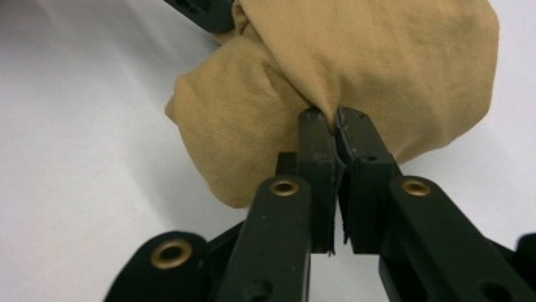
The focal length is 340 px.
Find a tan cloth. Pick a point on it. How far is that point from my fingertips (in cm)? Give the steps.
Where the fingertips would meet: pixel (329, 134), depth ~ 11.2 cm
Tan cloth: pixel (370, 41), depth ~ 11.1 cm
Ahead = object depth - fingertip depth = 11.1 - 11.2 = -0.1 cm
Right of the fingertips ~ 1.4 cm
Down from the fingertips ~ -3.1 cm
Straight-line distance = sqrt(ahead**2 + right**2 + down**2) = sqrt((-0.1)**2 + 1.4**2 + (-3.1)**2) = 3.4 cm
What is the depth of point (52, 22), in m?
0.17
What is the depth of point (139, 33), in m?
0.18
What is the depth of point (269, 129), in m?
0.09
